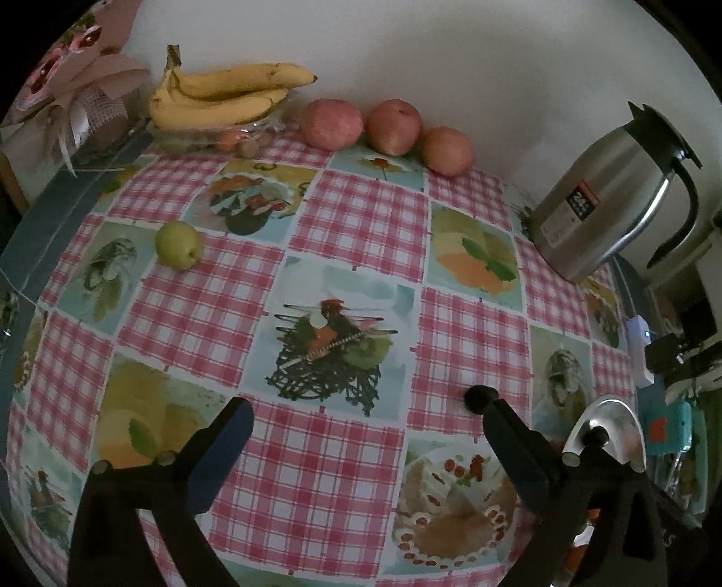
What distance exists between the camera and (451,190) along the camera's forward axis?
0.31 metres

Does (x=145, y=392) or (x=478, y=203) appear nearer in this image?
(x=145, y=392)

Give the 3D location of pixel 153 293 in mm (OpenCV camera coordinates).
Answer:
(-182, -21, 186)

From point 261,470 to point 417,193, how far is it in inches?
12.11

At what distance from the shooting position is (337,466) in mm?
169

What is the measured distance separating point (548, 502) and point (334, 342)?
173 millimetres

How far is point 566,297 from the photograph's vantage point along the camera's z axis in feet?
0.94

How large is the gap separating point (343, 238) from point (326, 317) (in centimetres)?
7.9

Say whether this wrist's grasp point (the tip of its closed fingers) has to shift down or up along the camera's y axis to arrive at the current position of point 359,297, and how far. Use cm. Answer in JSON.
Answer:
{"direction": "up", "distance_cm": 5.1}

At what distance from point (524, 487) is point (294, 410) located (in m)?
0.15

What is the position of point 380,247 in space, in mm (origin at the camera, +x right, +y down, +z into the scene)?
(13, -64, 247)

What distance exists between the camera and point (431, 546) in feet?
0.50

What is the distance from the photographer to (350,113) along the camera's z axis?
26.4 centimetres

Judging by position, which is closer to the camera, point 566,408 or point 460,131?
point 566,408

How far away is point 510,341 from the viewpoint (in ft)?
0.79

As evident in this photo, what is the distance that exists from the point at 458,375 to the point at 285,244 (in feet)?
0.60

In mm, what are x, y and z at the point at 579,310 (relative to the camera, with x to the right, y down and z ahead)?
(279, -10, 284)

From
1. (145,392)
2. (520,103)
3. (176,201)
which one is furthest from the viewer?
(520,103)

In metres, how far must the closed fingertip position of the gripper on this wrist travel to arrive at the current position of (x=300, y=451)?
0.08

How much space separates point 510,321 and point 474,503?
173mm

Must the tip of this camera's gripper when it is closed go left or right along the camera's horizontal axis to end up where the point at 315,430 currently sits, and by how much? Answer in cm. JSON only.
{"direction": "left", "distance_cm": 3.4}

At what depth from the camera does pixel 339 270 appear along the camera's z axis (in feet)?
0.76

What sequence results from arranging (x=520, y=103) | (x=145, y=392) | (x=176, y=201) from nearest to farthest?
1. (x=145, y=392)
2. (x=176, y=201)
3. (x=520, y=103)

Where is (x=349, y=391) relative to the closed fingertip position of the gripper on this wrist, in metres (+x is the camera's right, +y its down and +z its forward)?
(-0.011, 0.018, 0.062)

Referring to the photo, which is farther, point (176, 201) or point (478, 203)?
point (478, 203)

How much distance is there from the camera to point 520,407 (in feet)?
0.70

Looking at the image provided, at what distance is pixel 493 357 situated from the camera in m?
0.23
